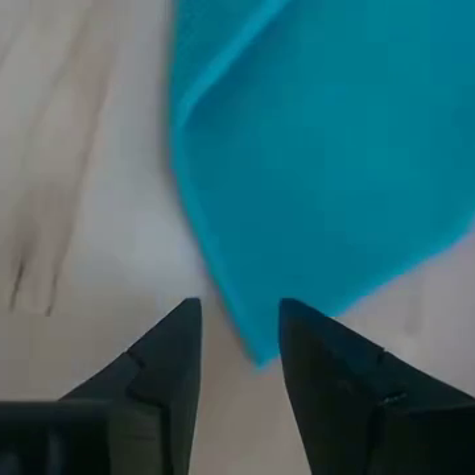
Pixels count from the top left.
TCP line-up move for the teal towel seen at <343, 96> (centimeters; positive means right and down) = [4.2, -5.0]
the teal towel seen at <343, 96> depth along approach from the gripper tips (centimeters) = 7.0
